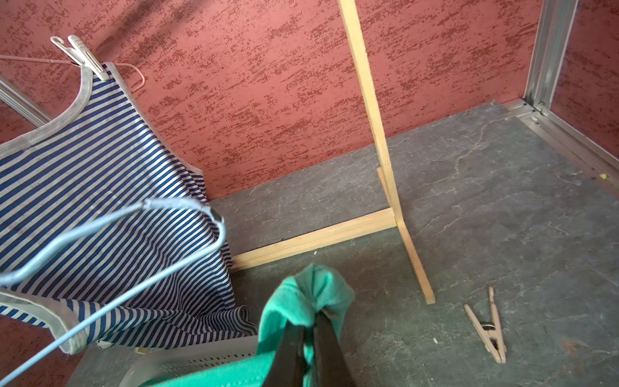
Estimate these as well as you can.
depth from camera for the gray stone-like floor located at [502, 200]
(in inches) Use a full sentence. The gray stone-like floor located at [502, 200] appears at a camera distance of 14.1 in.
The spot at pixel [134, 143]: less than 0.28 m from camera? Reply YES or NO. NO
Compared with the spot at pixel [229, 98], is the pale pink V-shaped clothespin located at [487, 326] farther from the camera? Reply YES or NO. NO
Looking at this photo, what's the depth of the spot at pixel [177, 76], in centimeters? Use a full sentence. The distance from the camera to the spot at pixel [177, 76] is 52.0 cm.
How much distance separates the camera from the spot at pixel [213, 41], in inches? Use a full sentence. From where the picture was taken, the spot at pixel [213, 41] is about 18.3 in away.
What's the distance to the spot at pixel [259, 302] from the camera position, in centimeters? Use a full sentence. The camera sees the spot at pixel [259, 302] at a depth of 43.9 cm.
